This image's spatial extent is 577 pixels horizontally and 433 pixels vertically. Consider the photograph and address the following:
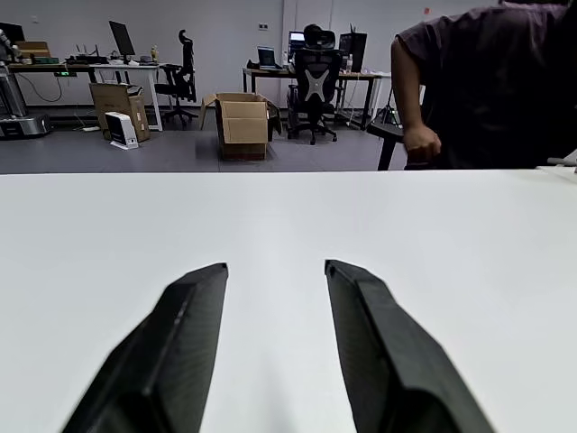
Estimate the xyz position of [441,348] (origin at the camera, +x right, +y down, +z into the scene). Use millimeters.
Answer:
(33, 24, 58)

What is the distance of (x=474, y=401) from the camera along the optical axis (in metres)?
0.051

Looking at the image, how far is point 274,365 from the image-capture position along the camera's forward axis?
14.4 cm

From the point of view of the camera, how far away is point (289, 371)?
0.142m

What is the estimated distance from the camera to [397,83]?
824mm

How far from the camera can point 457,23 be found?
0.754 m

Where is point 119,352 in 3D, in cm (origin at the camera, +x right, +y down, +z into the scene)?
(-3.5, 2.4, 5.7)

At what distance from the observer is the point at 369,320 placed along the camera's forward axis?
62 millimetres

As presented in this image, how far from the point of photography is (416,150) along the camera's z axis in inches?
31.45

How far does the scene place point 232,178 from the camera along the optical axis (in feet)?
1.149

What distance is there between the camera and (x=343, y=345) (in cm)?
7.5
